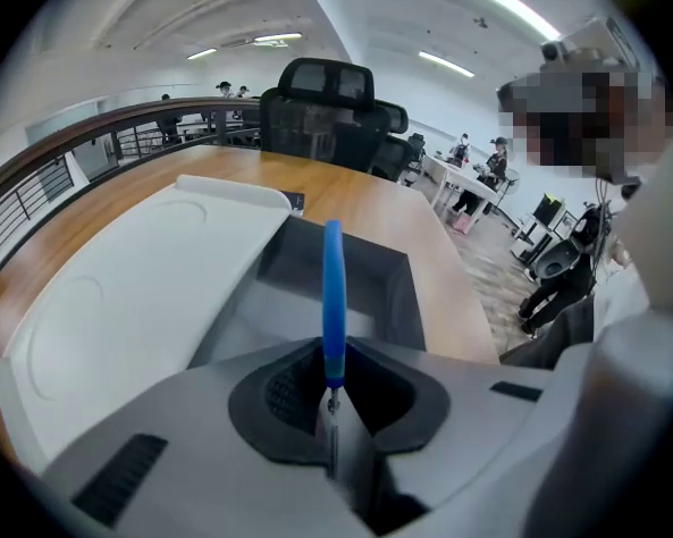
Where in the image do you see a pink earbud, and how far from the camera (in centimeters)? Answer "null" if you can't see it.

null

Do you see an open grey container anywhere?

yes

